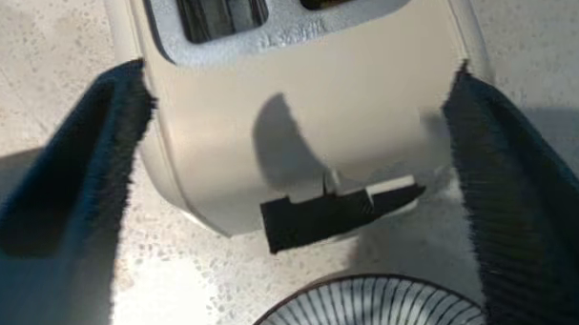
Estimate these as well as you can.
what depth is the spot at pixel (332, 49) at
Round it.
19 cm

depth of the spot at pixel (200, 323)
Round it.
35 cm

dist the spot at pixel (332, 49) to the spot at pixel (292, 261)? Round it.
19 cm

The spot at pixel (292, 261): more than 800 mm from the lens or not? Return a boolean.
False

